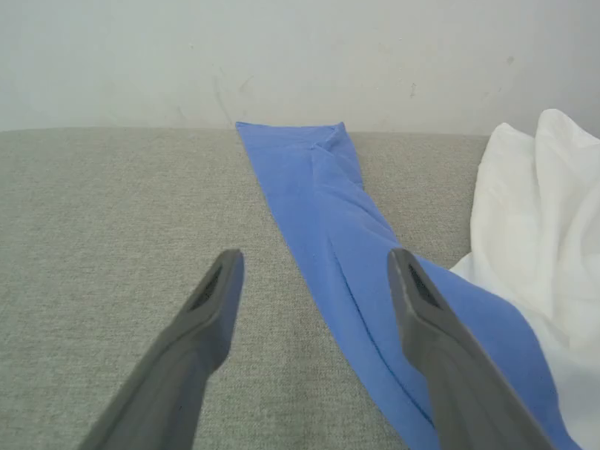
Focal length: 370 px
The pale wall at x=331, y=31 from the surface at x=138, y=390, distance in m?
I get 0.471 m.
Quick one: the surface at x=284, y=359 or the pale wall at x=331, y=31, which is farther out from the camera?
It's the pale wall at x=331, y=31.
Tell which is farther away: the surface at x=337, y=299 or the surface at x=180, y=198.
The surface at x=180, y=198.
Check whether the surface at x=138, y=390 lies at a greater depth than the surface at x=207, y=300. True or false?
false
If you measured straight from the surface at x=284, y=359 to the surface at x=207, y=300 with a ruler, what would you get in m?
Around 0.093 m, point to point.
